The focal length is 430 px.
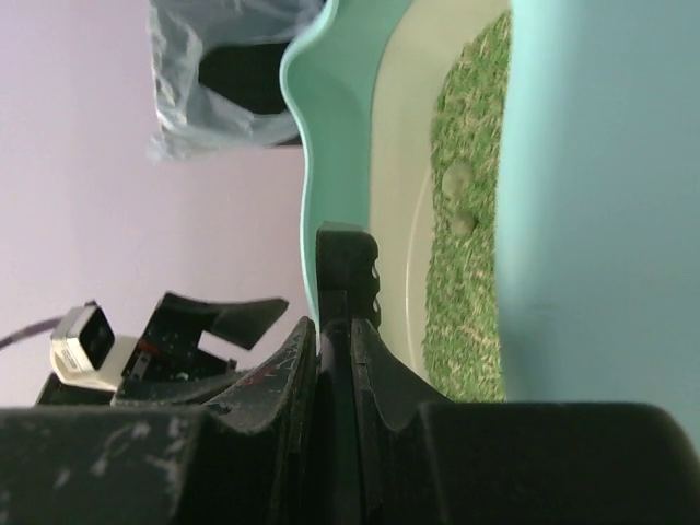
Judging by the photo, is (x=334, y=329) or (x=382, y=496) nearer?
(x=382, y=496)

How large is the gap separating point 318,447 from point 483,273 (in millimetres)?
273

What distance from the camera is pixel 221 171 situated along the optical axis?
0.777 meters

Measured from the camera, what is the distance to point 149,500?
0.096 ft

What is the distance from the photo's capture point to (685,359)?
10.6 cm

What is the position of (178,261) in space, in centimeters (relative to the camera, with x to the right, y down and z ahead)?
(-30.7, -0.7, 76.6)

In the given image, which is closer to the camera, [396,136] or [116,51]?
[396,136]

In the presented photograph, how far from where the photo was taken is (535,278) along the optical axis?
0.344 feet

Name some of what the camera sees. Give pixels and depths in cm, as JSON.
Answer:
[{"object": "scoop handle", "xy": [348, 269], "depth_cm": 18.3}, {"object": "litter box wall", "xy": [591, 196], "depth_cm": 10.0}]

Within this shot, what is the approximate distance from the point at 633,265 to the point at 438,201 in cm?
30.6

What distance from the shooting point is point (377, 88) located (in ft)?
1.233

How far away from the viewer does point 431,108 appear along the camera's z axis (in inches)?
15.45

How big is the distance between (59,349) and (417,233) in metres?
0.319

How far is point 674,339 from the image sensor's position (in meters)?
0.105

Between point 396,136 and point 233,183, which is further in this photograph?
point 233,183

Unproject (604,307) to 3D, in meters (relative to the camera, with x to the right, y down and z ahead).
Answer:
(0.062, 0.010, 0.103)

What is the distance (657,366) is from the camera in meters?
0.105

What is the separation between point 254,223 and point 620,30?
0.745m
